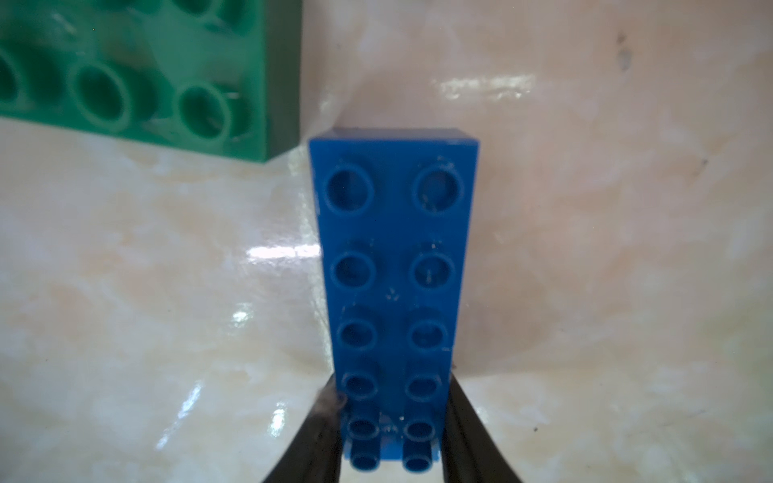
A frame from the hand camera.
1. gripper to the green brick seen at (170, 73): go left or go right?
left
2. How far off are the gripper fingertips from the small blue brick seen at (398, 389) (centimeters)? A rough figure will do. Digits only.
2
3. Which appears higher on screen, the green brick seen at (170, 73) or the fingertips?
the green brick seen at (170, 73)
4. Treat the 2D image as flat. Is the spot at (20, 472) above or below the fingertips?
below
